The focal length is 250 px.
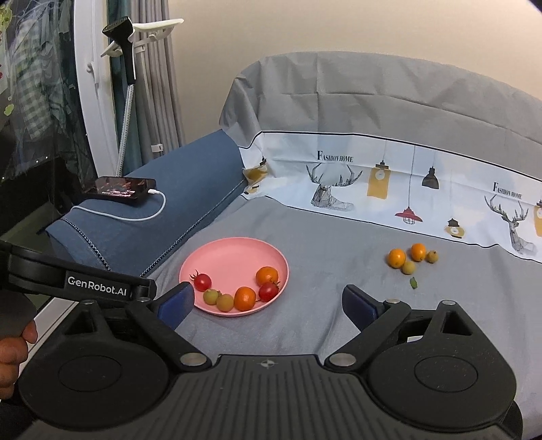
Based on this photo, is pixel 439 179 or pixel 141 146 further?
pixel 141 146

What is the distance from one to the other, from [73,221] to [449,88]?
0.980 m

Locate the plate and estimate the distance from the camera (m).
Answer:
[234, 257], 0.501 m

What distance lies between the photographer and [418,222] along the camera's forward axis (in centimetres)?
58.3

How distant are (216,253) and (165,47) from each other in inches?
39.12

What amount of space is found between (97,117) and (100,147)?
149 mm

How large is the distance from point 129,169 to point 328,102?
776 millimetres

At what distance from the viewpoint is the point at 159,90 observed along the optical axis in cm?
91.3

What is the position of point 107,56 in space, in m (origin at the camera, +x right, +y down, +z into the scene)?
(-0.681, -0.717, 0.718)

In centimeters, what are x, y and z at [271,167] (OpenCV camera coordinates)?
(0.8, -19.1, 79.6)

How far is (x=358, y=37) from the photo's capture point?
629 mm

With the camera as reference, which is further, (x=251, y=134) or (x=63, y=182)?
(x=63, y=182)

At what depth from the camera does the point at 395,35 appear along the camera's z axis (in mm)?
570

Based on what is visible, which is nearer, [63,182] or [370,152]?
[370,152]

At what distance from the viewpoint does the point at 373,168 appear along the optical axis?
0.683 meters

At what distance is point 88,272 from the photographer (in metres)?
0.111

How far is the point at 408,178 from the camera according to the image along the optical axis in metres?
0.668

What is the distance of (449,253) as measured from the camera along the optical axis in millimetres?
475
